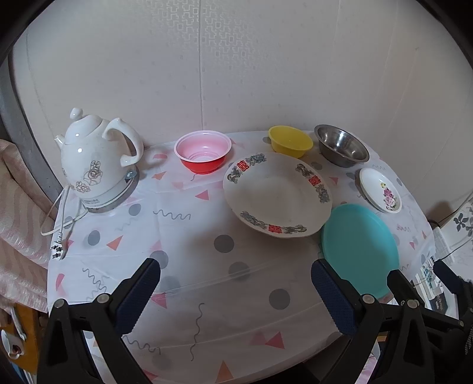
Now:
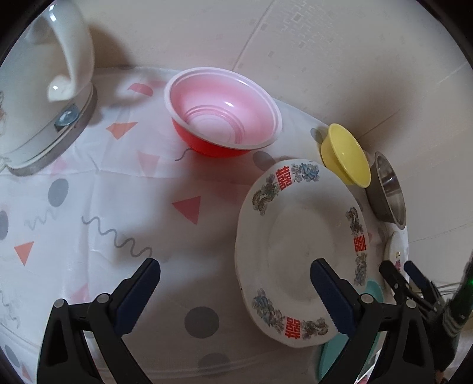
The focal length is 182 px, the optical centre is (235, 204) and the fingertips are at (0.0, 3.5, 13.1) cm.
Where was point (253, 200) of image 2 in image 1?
[227, 178]
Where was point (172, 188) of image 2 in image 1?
[194, 191]
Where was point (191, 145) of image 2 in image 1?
[195, 170]
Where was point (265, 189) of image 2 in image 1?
[233, 172]
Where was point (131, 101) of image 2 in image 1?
[158, 163]
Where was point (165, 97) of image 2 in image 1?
[175, 153]
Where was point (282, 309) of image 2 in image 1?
[264, 221]
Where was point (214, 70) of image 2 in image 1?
[191, 134]
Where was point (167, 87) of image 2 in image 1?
[174, 149]
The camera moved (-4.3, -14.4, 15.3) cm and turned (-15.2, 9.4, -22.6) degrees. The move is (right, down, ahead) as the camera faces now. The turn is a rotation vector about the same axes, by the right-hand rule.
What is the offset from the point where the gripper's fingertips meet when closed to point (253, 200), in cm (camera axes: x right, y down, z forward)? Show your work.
In image 1: (227, 178)
Lens distortion: small
With the camera's turn undone = (227, 178) rotated by (15.2, -9.4, 22.6) degrees = (217, 118)
Parallax in y = 118 - 200 = -82 px
Pixels from centre = 118 - 204 = -86 px
Depth = (focal length * move down - pixels from centre * move ahead) / parallax = (182 * (-14.4) - (-86) * 15.3) / (-82) = (-2620.8 - (-1315.8)) / (-82) = -1305 / (-82) = 15.9 cm
Right of the camera = (x - centre x) * depth / focal length = (253 - 235) * 15.9 / 182 = 1.6 cm
Down from the camera = (y - centre y) * depth / focal length = (200 - 204) * 15.9 / 182 = -0.3 cm
Offset = (right, down, depth) - fingertips = (1.6, -0.3, 15.9) - (0.0, 3.5, 13.1) = (1.6, -3.8, 2.8) cm
Would the fingertips close on that exact spot? no
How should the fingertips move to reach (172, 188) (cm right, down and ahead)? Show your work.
In image 1: (194, 191)
Lens distortion: small
With the camera's turn undone = (194, 191) rotated by (15.2, -9.4, 22.6) degrees = (177, 116)
Parallax in y = 116 - 188 = -72 px
Pixels from centre = 116 - 204 = -88 px
Depth = (focal length * move down - pixels from centre * move ahead) / parallax = (182 * (-14.4) - (-88) * 15.3) / (-72) = (-2620.8 - (-1346.4)) / (-72) = -1274.4 / (-72) = 17.7 cm
Right of the camera ≈ -6.4 cm
Down from the camera ≈ -1.6 cm
Offset = (right, down, depth) - fingertips = (-6.4, -1.6, 17.7) - (0.0, 3.5, 13.1) = (-6.4, -5.1, 4.6) cm
Would the fingertips close on that exact spot? no
